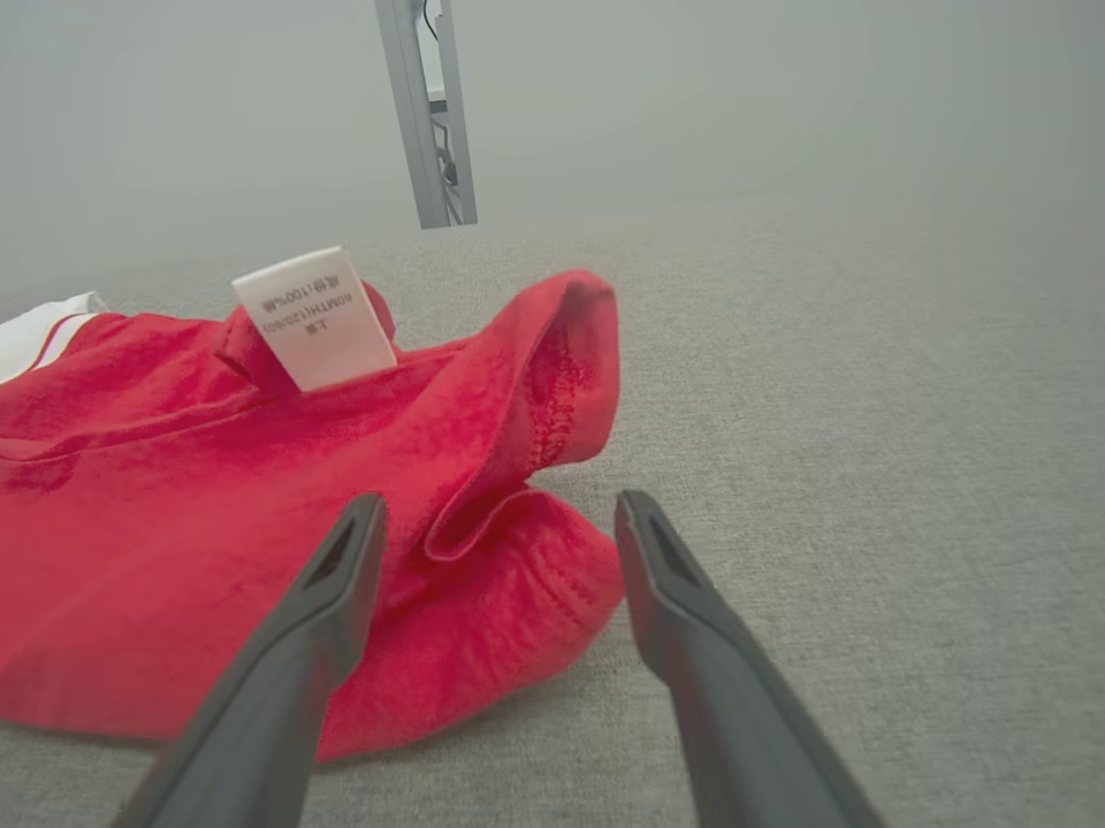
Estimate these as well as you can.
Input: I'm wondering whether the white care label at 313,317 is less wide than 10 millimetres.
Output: Nope.
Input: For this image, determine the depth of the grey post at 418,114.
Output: 62 centimetres.
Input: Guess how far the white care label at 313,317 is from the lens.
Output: 12 centimetres.
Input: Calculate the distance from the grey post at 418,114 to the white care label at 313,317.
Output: 61 centimetres.
